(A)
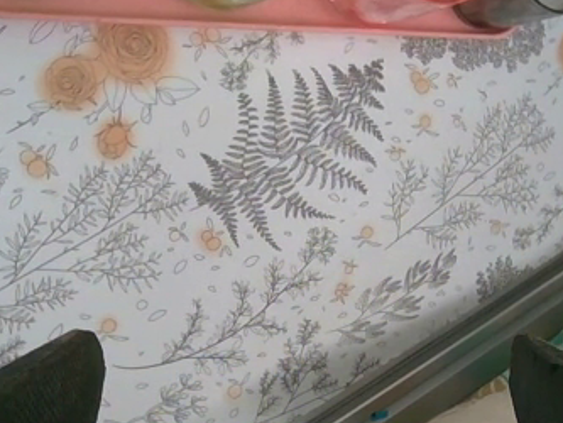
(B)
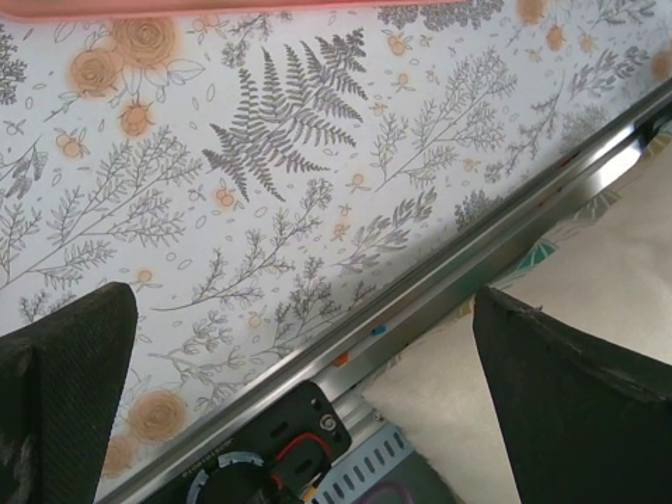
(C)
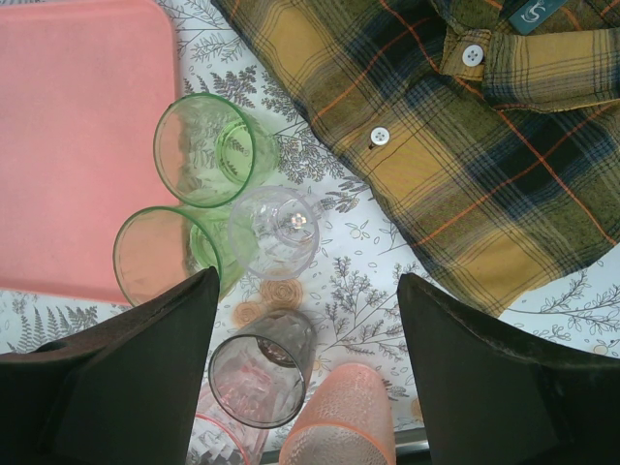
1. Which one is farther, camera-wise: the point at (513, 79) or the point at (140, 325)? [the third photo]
the point at (513, 79)
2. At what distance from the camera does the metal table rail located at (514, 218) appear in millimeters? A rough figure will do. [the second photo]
about 507 mm
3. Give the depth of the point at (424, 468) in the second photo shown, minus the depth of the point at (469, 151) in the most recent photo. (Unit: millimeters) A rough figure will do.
256 mm
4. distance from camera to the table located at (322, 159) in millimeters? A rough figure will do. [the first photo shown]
about 436 mm
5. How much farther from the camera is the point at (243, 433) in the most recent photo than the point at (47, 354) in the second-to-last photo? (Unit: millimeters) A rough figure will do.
180 mm
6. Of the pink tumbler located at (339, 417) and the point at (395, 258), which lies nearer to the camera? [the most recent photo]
the pink tumbler located at (339, 417)
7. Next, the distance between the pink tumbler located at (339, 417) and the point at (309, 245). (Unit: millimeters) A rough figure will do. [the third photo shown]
about 124 mm
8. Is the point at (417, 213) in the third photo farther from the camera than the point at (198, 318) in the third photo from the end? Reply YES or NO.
NO
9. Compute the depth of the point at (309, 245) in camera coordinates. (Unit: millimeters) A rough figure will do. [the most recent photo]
about 301 mm
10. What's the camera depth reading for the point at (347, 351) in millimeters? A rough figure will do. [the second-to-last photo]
about 457 mm
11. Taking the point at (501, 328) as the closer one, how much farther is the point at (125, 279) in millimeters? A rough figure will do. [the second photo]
about 239 mm
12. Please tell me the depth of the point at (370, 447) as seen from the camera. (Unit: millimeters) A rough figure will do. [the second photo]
about 477 mm
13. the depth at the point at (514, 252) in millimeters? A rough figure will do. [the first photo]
about 492 mm
